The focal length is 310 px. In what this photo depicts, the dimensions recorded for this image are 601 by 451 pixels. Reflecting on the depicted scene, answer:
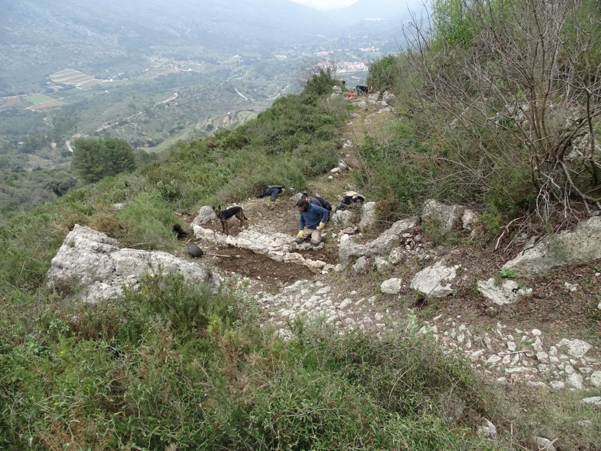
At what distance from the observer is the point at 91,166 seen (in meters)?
24.8

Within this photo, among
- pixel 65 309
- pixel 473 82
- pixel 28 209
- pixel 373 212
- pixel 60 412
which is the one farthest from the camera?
pixel 28 209

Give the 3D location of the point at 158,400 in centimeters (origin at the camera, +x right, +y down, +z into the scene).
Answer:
(-95, 117, 211)

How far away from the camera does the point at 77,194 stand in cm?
1049

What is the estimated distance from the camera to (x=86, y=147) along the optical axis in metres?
24.6

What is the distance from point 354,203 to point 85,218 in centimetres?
523

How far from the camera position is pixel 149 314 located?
3.33 m

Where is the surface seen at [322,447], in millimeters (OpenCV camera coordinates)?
(118, 1216, 1726)

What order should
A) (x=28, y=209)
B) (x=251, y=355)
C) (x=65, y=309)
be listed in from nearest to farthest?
(x=251, y=355) → (x=65, y=309) → (x=28, y=209)

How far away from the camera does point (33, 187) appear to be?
33.8 metres

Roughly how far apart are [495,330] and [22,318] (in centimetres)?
459

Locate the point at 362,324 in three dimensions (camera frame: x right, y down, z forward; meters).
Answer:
(0.69, 1.11, 3.52)

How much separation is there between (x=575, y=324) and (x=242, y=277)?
13.6ft

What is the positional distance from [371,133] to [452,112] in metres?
7.73

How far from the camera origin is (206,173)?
10.1 m

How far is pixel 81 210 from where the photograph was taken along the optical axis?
287 inches

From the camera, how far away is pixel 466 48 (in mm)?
7367

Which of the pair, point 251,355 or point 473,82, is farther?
point 473,82

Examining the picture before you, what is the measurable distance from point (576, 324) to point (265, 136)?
11.2m

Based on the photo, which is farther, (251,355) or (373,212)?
(373,212)

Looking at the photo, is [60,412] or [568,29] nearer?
[60,412]

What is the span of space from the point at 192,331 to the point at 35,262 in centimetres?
322

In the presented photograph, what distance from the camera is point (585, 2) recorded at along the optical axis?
14.4 feet
